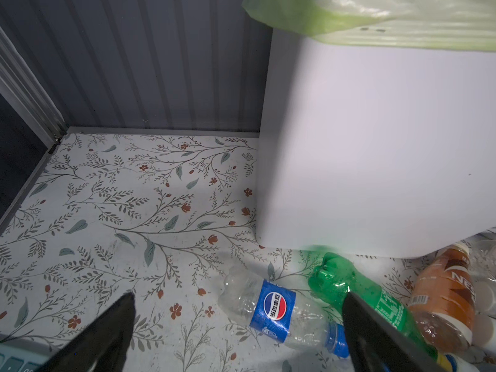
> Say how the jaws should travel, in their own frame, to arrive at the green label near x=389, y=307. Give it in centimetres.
17.7 right / 13.8 down / 9.3 forward
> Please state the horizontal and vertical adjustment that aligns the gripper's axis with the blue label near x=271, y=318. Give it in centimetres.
4.0 right / 14.3 down
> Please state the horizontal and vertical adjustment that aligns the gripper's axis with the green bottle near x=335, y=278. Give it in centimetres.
12.5 right / 12.7 down
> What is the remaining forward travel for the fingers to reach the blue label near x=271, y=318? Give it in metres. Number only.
0.086
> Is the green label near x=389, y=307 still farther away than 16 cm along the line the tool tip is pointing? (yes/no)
no
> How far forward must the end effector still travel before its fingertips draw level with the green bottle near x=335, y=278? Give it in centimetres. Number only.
12.4
